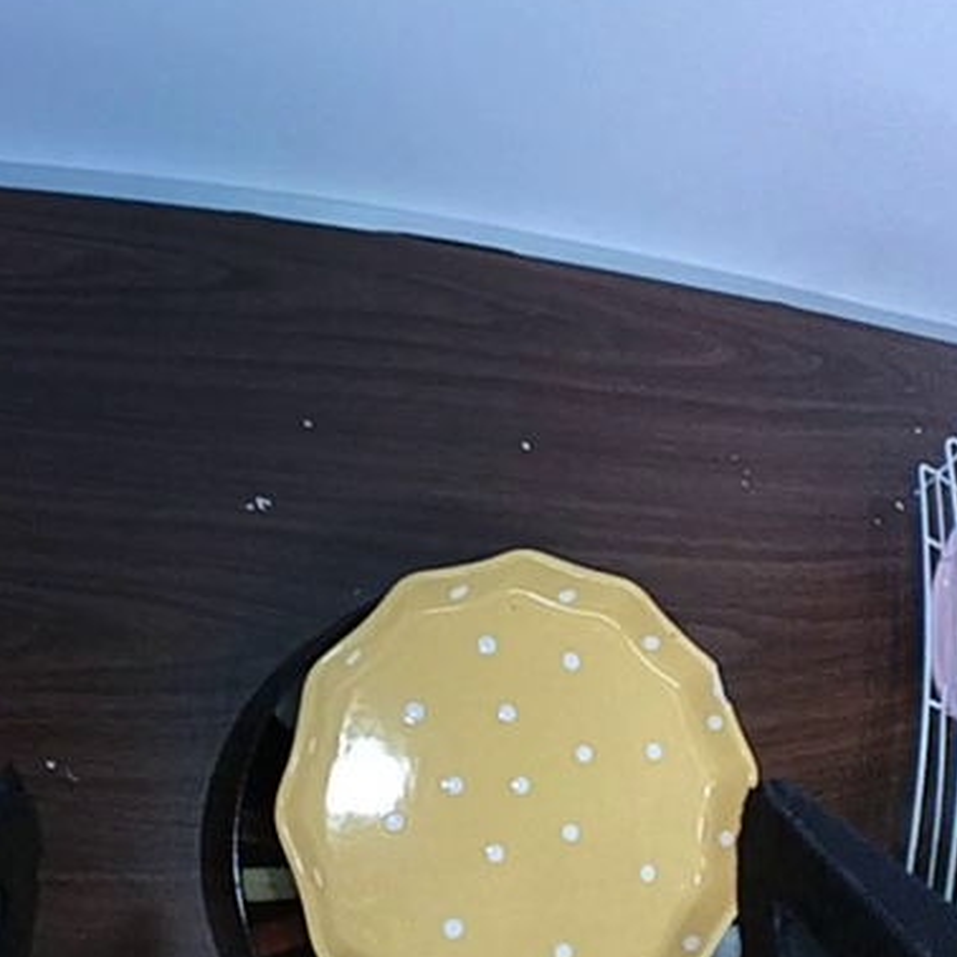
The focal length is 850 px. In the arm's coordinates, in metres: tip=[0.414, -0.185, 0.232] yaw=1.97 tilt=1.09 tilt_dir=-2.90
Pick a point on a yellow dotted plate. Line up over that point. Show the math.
Yellow dotted plate: at (522, 770)
Where the gripper would land: (207, 901)
Error right in the image ≈ 0.111 m
Error up in the image ≈ 0.052 m
Image right, in the arm's axes = (cos(yaw), sin(yaw)) = (cos(1.97), sin(1.97)) = (-0.389, 0.921)
Image up, in the arm's axes = (-sin(yaw), cos(yaw)) = (-0.921, -0.389)
Move = error right * image right + error up * image up = 0.111 * (-0.389, 0.921) + 0.052 * (-0.921, -0.389) = (-0.091, 0.082) m
New position = tip + move = (0.414, -0.185) + (-0.091, 0.082) = (0.323, -0.103) m
Distance to move = sqrt((-0.091)^2 + 0.082^2) = 0.122 m
Lined up before the move (within 0.02 m)? 0.122 >= 0.02, so no
